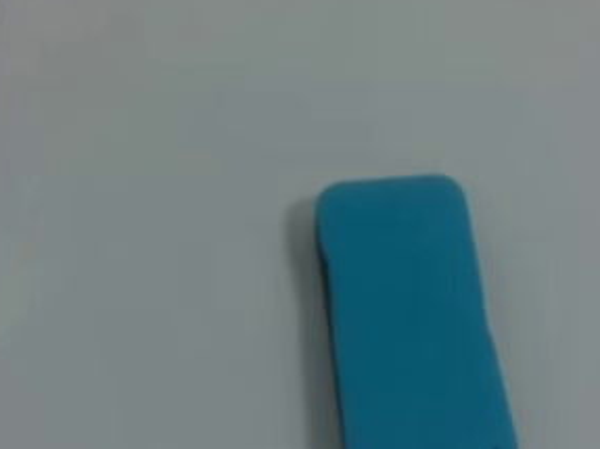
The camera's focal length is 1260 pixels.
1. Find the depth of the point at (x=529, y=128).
Depth: 419 mm.
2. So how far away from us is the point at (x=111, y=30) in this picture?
446 mm, roughly.
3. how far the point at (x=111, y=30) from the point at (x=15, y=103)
About 44 mm, straight-line.
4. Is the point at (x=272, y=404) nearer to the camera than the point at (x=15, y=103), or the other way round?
Going with the point at (x=272, y=404).
